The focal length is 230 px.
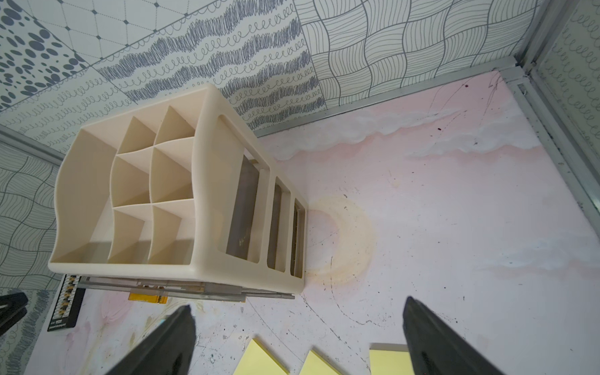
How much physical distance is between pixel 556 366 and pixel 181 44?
686mm

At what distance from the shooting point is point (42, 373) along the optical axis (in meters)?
0.50

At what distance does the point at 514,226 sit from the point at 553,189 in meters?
0.08

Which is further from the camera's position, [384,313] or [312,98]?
[312,98]

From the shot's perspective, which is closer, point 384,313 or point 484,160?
point 384,313

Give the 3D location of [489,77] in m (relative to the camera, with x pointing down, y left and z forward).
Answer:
(-0.192, -0.356, 0.429)

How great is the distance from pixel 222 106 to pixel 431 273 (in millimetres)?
352

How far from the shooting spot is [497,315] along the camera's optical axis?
0.29 meters

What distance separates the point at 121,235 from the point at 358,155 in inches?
15.50

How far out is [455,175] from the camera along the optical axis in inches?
14.98

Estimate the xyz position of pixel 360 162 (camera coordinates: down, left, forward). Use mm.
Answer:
(-46, -120, 449)

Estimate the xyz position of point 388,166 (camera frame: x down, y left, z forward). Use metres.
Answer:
(-0.037, -0.166, 0.427)

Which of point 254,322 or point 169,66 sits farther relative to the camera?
point 169,66

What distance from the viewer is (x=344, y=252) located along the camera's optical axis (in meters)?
0.39

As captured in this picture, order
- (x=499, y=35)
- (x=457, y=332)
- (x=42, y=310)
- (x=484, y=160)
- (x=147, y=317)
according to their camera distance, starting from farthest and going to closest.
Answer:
(x=42, y=310) → (x=147, y=317) → (x=499, y=35) → (x=484, y=160) → (x=457, y=332)

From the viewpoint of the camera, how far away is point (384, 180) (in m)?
0.42

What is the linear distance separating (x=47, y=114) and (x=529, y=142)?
1.00 meters

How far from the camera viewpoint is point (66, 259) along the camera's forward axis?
0.798 ft

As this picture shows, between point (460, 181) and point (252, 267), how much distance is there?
0.35 metres

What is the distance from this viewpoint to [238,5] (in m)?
0.36

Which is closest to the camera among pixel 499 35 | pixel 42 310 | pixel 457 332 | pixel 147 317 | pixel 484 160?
pixel 457 332

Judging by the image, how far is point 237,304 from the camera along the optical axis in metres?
0.41

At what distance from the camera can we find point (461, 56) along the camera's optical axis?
1.481 ft
